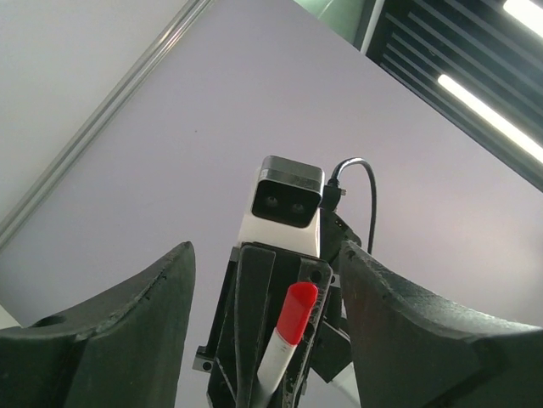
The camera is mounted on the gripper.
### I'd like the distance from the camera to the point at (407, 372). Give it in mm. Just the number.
72

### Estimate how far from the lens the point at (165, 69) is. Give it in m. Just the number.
0.840

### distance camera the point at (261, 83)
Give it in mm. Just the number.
822

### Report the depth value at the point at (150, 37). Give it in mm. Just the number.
808

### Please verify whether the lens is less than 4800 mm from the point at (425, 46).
Yep

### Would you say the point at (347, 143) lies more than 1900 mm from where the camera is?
Nope

